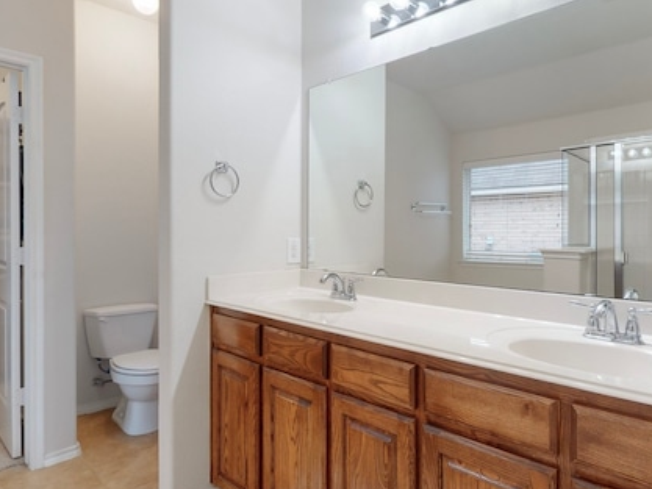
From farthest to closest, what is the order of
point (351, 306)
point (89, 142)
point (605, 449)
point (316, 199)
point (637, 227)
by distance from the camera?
point (89, 142)
point (316, 199)
point (351, 306)
point (637, 227)
point (605, 449)

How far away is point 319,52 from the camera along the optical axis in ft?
7.43

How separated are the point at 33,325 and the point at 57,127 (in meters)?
1.03

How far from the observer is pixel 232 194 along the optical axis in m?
2.13

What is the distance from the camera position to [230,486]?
6.41 feet

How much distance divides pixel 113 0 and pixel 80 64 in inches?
19.0

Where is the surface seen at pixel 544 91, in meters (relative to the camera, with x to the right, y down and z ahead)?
(0.79, -0.55, 1.51)

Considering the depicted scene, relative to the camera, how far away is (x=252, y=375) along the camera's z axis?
5.91 ft

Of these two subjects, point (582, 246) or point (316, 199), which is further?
point (316, 199)

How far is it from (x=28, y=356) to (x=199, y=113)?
155 centimetres

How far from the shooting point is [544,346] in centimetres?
126

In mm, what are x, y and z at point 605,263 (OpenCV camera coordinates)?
(893, 59, 1337)

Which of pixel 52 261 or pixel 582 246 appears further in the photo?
pixel 52 261

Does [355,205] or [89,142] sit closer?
[355,205]

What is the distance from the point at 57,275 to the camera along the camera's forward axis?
98.7 inches

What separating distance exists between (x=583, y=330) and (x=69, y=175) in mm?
2559

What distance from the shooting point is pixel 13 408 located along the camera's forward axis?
253cm

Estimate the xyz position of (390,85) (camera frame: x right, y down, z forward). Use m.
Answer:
(0.30, -0.73, 1.99)

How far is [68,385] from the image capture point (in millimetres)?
2569

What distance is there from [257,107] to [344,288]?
98 cm

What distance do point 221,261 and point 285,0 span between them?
1365mm

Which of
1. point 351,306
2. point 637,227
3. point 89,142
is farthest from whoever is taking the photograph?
point 89,142

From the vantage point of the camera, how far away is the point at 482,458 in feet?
3.53
